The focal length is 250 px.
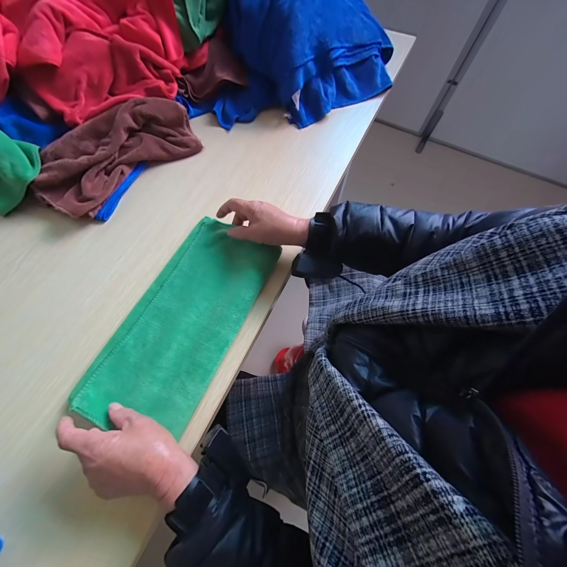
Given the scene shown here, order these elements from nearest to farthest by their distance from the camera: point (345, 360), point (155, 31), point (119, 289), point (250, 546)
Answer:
point (345, 360) → point (250, 546) → point (119, 289) → point (155, 31)

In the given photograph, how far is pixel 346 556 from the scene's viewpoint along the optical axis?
0.152 m

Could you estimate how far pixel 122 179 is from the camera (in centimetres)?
48.1

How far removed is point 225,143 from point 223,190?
0.119 meters

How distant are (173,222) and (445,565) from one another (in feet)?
1.696

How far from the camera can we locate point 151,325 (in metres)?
0.370

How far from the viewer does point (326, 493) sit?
0.175 meters

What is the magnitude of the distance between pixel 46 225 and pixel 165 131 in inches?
11.04

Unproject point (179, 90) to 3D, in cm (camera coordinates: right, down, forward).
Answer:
(-23.2, -43.1, 56.7)

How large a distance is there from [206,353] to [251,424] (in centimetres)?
19.9

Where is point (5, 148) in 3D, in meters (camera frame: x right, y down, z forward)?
(-0.464, -0.225, 0.424)

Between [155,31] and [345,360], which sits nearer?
[345,360]

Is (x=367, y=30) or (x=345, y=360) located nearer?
(x=345, y=360)

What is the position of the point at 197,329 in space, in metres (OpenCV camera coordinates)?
(-0.123, 0.067, 0.365)

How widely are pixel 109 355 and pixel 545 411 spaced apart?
0.440 meters

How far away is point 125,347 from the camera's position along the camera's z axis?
359 mm

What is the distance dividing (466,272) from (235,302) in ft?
0.902

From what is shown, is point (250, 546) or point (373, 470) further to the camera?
point (250, 546)

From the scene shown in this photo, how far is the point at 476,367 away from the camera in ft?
0.537

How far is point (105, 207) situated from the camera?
18.14 inches

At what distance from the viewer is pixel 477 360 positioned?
165mm

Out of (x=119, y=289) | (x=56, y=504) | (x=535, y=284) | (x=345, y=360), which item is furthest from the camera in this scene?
(x=119, y=289)

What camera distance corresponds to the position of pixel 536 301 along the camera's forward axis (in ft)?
0.468
